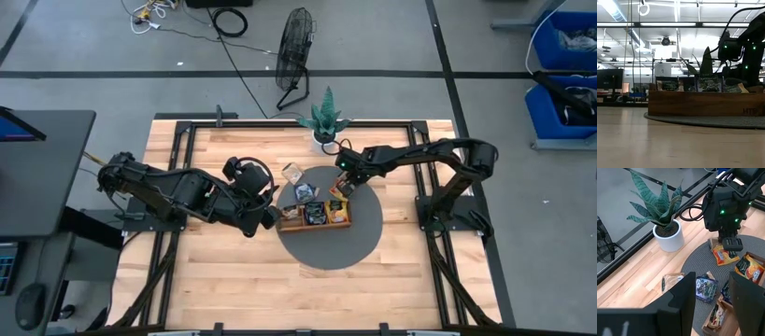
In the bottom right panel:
Question: does the dark blue sachet @ <706, 288> fall within 54 cm of gripper tips
Answer: yes

